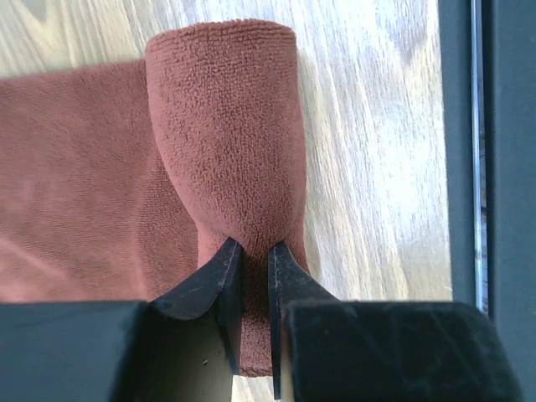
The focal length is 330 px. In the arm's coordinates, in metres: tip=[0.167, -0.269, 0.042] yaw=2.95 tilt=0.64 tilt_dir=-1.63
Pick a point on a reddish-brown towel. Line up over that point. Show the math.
Reddish-brown towel: pixel (138, 162)
Going straight down, the gripper lands at: (257, 241)
Gap right in the picture ≈ -0.068 m
Gap up in the picture ≈ 0.033 m
Picture right, in the arm's axes = (cos(yaw), sin(yaw)) = (cos(2.95), sin(2.95)) = (-0.982, 0.190)
Picture up, in the arm's axes = (-sin(yaw), cos(yaw)) = (-0.190, -0.982)
Move = gap right × picture right + gap up × picture up = -0.068 × (-0.982, 0.190) + 0.033 × (-0.190, -0.982) = (0.061, -0.045) m
New position = tip + move = (0.167, -0.269) + (0.061, -0.045) = (0.228, -0.314) m
Length of the move = √(0.061² + (-0.045)²) = 0.076 m
Lined up to begin with (within 0.02 m)? 0.076 ≥ 0.02, so no
